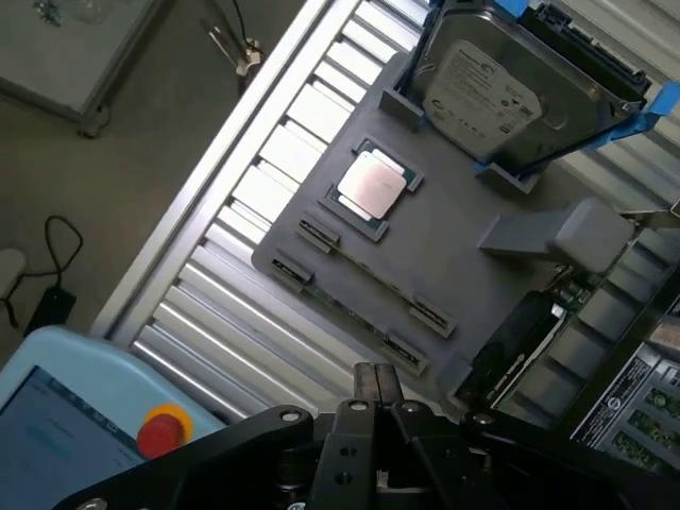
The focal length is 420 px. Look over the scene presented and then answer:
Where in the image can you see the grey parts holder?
[446, 250]

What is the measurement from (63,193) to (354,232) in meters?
1.199

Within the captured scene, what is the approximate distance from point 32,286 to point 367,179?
4.270ft

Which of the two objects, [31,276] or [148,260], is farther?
[31,276]

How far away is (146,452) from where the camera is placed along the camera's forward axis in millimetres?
288

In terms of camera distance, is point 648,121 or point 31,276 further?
point 31,276

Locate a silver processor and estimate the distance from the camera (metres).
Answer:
[372,184], 0.319 metres

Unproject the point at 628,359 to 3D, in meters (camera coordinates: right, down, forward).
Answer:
(0.226, 0.078, 0.323)

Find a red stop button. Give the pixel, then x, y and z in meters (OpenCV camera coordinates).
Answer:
(163,430), at (-0.123, 0.119, 0.289)

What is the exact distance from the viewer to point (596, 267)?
19.6cm

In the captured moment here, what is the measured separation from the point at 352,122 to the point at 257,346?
19.8 centimetres

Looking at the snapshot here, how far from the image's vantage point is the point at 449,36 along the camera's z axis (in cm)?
21.2

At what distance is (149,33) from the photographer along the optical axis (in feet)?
3.834

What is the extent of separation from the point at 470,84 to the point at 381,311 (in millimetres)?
179

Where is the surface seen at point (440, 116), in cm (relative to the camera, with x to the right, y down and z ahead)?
(7.2, -10.3, 29.8)

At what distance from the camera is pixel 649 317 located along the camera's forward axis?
12.68 inches

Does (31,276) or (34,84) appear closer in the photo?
(34,84)

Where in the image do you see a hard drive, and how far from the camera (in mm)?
[494,89], 228 mm

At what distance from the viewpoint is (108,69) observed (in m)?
1.050

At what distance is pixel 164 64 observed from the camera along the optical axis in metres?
1.171

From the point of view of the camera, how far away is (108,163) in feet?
3.907
